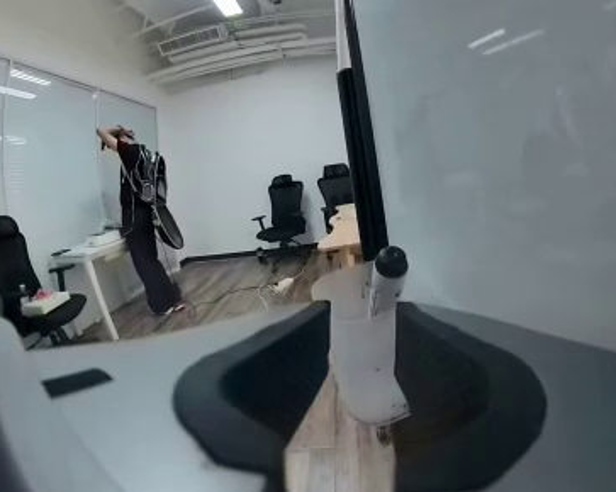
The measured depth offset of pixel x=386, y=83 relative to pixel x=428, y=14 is 0.068 metres.
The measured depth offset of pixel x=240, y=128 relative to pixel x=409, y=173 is 3.152 metres.
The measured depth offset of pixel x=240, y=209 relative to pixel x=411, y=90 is 3.507 metres.
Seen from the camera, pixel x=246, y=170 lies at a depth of 3.453 metres.
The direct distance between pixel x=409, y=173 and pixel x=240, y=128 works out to 3.655 metres.
